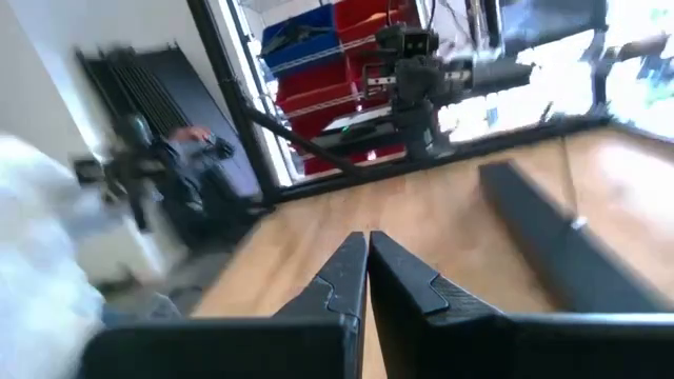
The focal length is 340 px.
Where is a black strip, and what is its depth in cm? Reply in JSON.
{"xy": [595, 287], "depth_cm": 28.0}
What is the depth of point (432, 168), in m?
0.729
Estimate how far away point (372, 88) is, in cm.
57.7
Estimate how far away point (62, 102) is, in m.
2.104
